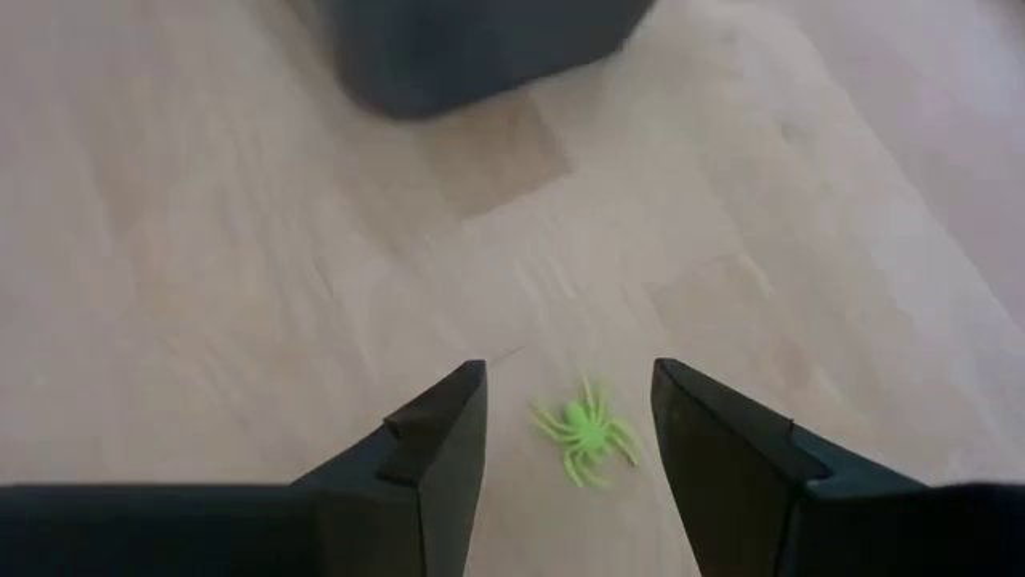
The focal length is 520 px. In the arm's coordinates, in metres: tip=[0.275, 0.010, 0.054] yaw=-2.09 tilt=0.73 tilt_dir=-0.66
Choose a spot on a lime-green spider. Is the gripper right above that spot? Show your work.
Lime-green spider: at (585, 433)
Going straight down, the gripper lands at: (522, 418)
Gap right in the picture ≈ 0.021 m
Gap up in the picture ≈ -0.004 m
Picture right, in the arm's axes = (cos(yaw), sin(yaw)) = (cos(-2.09), sin(-2.09)) = (-0.496, -0.868)
Picture up, in the arm's axes = (-sin(yaw), cos(yaw)) = (0.868, -0.496)
Move = gap right × picture right + gap up × picture up = 0.021 × (-0.496, -0.868) + (-0.004) × (0.868, -0.496) = (-0.014, -0.016) m
Target = tip + move = (0.275, 0.010) + (-0.014, -0.016) = (0.261, -0.006) m
Distance to move = √((-0.014)² + (-0.016)²) = 0.021 m
Lined up (within 0.02 m)? 0.021 ≥ 0.02, so no
